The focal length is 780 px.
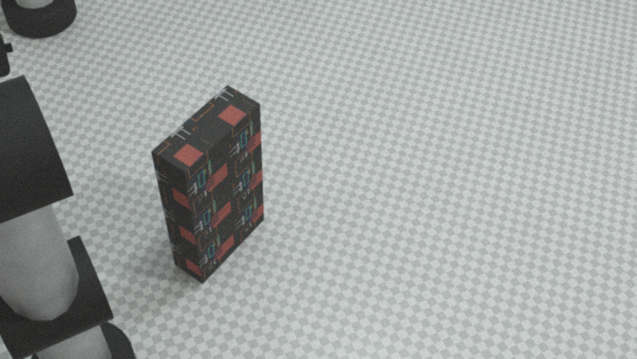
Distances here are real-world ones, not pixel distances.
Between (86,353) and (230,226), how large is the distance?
18.8cm

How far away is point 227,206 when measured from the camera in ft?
2.325

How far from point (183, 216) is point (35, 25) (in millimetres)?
405

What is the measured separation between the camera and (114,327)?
68.3 cm

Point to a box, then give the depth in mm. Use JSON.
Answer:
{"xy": [212, 181], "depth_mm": 660}

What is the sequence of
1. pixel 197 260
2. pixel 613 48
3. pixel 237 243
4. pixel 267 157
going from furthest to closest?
pixel 613 48 > pixel 267 157 > pixel 237 243 > pixel 197 260

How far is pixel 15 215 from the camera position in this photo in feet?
1.283

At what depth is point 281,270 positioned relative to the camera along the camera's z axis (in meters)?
0.763

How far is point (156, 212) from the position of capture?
2.626 feet

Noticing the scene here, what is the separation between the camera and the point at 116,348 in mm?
669

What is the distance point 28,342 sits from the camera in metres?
0.540

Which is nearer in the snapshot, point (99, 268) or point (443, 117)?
point (99, 268)

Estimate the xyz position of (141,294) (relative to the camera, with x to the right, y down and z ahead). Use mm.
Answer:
(-169, 110, 741)

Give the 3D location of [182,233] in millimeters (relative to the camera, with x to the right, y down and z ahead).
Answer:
(-122, 48, 698)

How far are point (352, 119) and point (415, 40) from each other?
0.518 feet

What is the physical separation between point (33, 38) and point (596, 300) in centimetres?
70.9

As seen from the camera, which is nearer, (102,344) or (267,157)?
(102,344)

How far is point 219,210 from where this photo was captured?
2.294 ft
